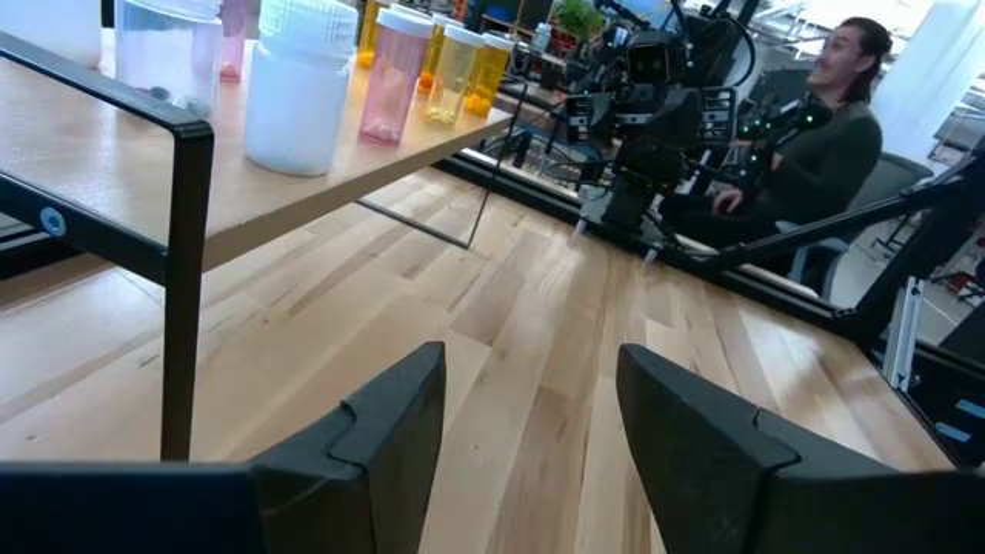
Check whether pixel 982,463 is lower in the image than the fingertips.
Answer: Yes.
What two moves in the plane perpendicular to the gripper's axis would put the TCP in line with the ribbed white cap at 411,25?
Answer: 50 mm left, 89 mm up.
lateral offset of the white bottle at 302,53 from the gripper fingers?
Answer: 75 mm left.
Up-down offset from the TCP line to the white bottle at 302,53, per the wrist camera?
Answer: 71 mm up.
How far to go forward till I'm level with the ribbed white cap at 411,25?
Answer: 162 mm.
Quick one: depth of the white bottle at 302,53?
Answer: 166 mm.
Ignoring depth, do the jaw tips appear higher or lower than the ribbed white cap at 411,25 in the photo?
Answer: Lower.
